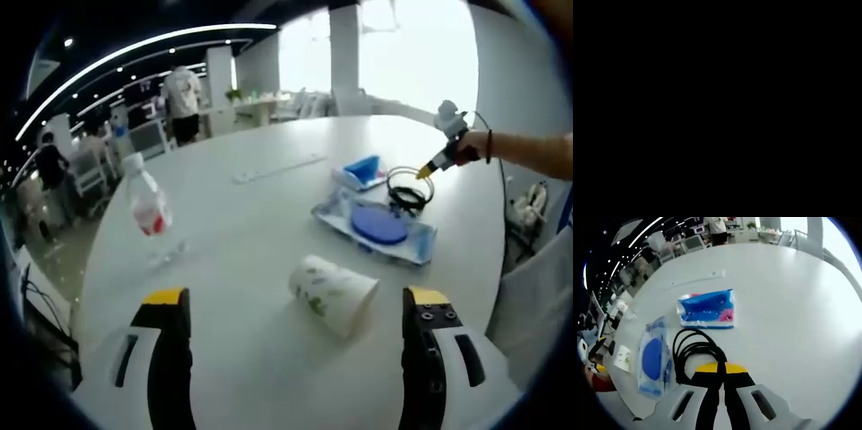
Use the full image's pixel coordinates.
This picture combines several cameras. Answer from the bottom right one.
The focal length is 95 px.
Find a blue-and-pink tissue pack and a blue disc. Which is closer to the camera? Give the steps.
Blue-and-pink tissue pack: at (707, 309), depth: about 20.9 cm
Blue disc: at (653, 357), depth: about 17.3 cm
Comparison: 17.3 < 20.9
Closer to the camera: blue disc
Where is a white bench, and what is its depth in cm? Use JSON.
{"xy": [790, 305], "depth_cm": 18.5}
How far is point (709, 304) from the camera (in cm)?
20.1
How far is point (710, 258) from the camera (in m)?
0.443
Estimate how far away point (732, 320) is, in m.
0.192
